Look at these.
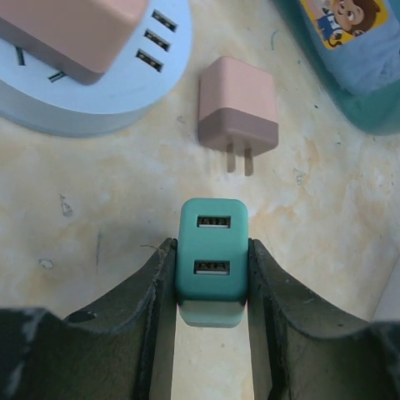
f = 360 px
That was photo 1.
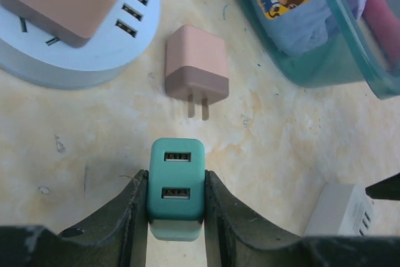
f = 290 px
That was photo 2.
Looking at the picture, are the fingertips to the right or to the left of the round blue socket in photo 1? right
